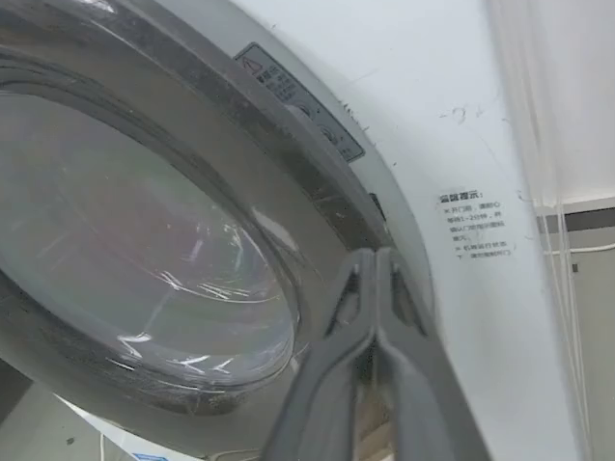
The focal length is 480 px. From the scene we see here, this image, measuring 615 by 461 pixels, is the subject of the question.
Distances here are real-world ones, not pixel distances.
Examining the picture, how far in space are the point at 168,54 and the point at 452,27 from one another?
0.110m

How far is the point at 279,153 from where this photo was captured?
19.3 cm

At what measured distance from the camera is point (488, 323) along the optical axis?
28.4cm

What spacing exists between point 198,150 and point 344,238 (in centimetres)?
7.3

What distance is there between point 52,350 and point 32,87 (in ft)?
1.002

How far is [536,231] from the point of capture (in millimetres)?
232

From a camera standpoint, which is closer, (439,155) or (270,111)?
(270,111)

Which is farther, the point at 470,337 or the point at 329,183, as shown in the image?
the point at 470,337

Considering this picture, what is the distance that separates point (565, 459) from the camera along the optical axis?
0.356 m

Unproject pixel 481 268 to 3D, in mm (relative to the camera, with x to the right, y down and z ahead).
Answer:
(98, 21, 257)

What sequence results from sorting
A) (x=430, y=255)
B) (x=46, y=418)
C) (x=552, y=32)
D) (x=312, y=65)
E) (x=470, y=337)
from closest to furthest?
(x=312, y=65)
(x=430, y=255)
(x=470, y=337)
(x=552, y=32)
(x=46, y=418)

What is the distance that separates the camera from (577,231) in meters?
0.828

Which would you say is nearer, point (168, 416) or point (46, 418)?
point (168, 416)

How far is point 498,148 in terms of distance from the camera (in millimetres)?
209

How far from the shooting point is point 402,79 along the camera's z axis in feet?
0.675

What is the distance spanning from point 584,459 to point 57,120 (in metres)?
0.453

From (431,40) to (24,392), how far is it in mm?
1401

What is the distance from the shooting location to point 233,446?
17.37 inches

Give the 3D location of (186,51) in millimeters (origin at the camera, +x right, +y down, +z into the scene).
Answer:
(-44, -67, 183)

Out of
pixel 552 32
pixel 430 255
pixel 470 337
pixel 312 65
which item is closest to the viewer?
pixel 312 65

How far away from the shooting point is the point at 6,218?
41.5 centimetres

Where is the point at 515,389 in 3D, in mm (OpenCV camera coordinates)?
(145, 111, 317)

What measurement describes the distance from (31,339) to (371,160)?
417mm
